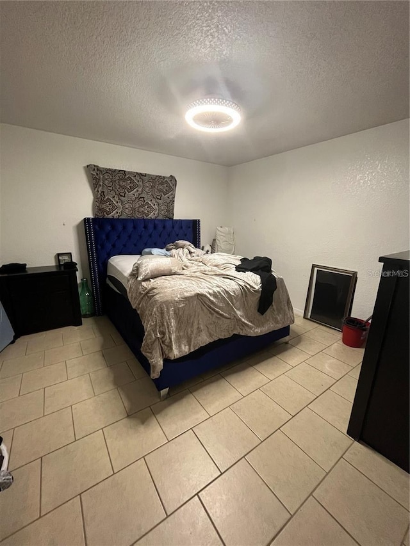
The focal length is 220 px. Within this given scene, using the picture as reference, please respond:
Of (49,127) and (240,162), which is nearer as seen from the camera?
(49,127)

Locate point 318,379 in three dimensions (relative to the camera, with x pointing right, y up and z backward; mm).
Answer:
(1047, -991, -2035)

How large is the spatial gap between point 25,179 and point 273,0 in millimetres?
3032

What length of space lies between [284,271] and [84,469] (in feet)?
10.8

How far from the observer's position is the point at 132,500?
1140 mm

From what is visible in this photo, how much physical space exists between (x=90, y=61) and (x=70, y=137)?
1739mm

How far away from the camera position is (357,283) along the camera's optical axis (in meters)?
2.77

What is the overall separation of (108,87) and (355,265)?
10.5ft

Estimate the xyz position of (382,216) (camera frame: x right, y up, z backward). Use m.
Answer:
(2.01, 0.64, -2.48)

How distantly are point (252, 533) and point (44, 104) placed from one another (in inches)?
136

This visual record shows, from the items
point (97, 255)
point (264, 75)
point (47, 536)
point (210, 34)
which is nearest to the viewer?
point (47, 536)

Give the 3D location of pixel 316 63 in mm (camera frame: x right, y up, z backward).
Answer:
(759, 1431, -1501)

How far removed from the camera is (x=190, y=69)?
1.56 m

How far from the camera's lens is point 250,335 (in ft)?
7.13

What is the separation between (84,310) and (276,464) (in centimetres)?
295

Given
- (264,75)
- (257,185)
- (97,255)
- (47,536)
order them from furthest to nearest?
1. (257,185)
2. (97,255)
3. (264,75)
4. (47,536)

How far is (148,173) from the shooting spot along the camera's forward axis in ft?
11.6

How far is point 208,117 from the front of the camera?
1.99m

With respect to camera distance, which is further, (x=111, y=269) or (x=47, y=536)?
(x=111, y=269)

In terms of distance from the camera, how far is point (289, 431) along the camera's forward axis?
1.53 meters

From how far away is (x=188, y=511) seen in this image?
1.10 meters

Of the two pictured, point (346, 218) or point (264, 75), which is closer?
point (264, 75)

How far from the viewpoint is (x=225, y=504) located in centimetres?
114
